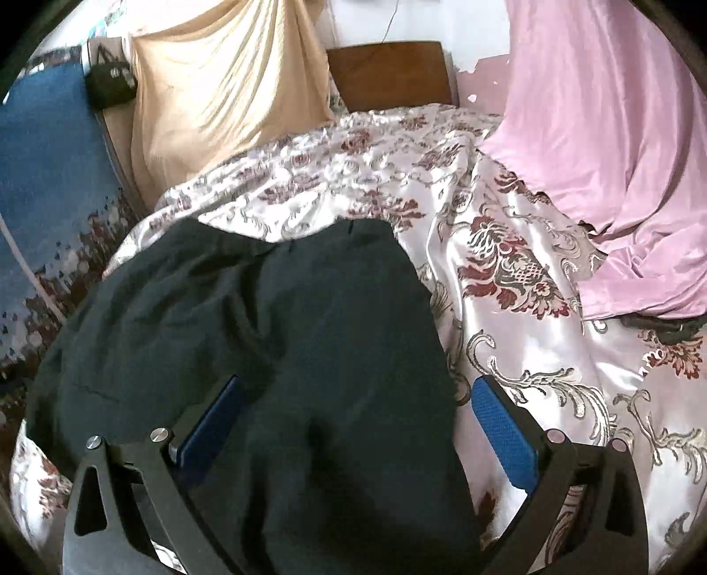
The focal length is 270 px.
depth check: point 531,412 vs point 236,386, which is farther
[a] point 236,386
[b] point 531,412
b
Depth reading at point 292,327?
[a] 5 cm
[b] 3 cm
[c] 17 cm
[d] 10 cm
c
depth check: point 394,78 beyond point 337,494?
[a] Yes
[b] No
a
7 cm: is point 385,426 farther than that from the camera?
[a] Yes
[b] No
a
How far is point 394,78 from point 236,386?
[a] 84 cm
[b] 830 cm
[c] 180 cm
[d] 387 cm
c
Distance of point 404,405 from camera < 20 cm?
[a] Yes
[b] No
a
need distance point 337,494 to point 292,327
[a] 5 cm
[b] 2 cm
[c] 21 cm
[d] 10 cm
d
